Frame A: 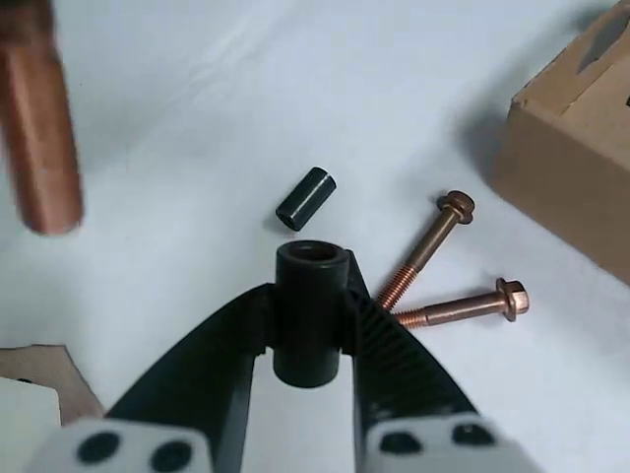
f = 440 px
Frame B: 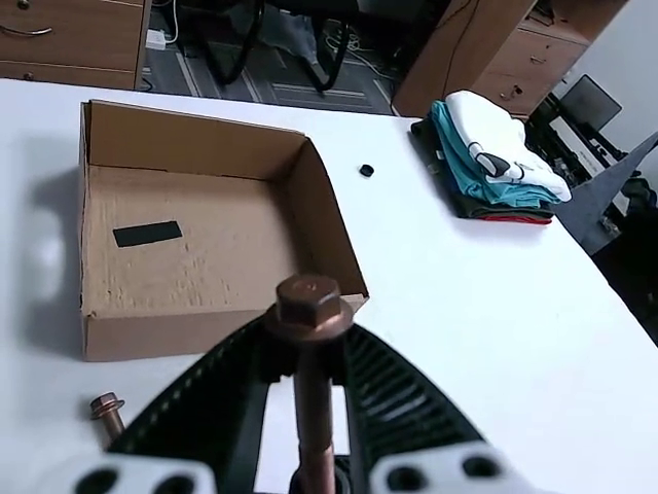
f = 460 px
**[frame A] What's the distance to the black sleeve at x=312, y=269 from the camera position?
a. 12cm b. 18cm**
a.

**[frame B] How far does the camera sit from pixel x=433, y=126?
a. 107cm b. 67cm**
b.

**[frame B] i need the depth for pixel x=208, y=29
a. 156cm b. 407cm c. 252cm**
c.

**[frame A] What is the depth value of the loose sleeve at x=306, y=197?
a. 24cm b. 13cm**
a.

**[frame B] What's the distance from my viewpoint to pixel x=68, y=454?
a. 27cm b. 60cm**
a.

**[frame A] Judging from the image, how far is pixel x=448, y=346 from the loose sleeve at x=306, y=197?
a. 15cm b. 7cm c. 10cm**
c.

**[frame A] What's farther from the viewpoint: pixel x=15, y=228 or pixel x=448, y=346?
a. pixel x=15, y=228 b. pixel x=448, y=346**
a.

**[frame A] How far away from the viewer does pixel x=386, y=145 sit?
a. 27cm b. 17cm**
a.

